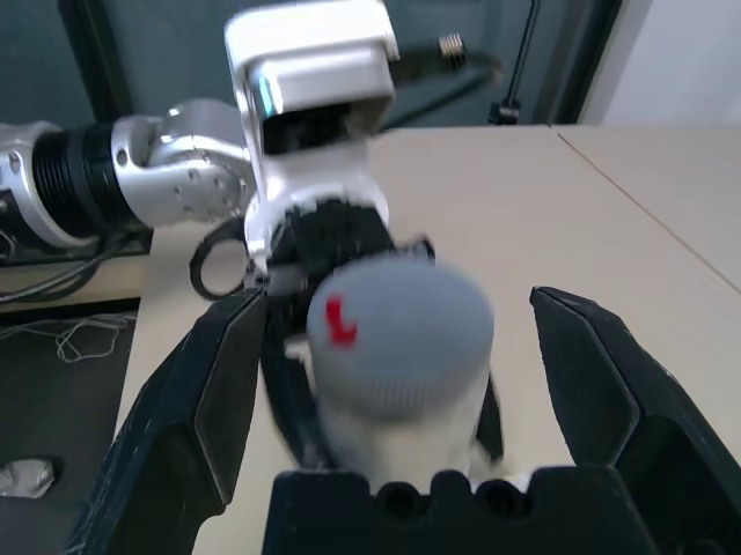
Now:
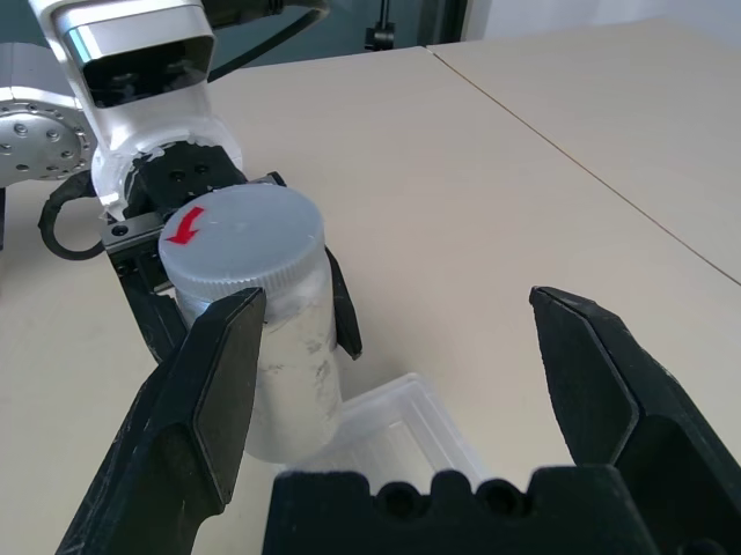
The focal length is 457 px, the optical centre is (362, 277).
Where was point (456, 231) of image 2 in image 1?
hidden
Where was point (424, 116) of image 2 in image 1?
[547, 196]
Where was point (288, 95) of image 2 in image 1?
[413, 163]
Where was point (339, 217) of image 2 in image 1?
hidden
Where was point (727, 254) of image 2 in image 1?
out of view
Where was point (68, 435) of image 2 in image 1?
hidden
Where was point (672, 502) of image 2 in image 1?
on the gripper
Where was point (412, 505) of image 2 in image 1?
on the gripper
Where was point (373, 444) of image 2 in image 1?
hidden
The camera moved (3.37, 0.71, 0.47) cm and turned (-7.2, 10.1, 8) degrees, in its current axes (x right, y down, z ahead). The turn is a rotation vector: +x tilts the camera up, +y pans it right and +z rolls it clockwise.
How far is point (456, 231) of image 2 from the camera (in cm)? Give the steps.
In image 1: hidden, so can't triangulate
Estimated depth ~ 46.6 cm
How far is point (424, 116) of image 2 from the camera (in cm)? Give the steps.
In image 1: (547, 196)
Lens distortion: small
Without the rotation = (547, 196) rotated by (7.2, -10.1, -8) degrees = (447, 122)
Parallax in x = 447 - 424 = 23 px
Pixels from centre = 447 - 362 = 85 px
Depth = (focal length * move right - pixels from centre * move ahead) / parallax = (457 * 3.37 - 85 * 0.47) / 23 = (1540.09 - 39.95) / 23 = 1500.14 / 23 = 65.2 cm
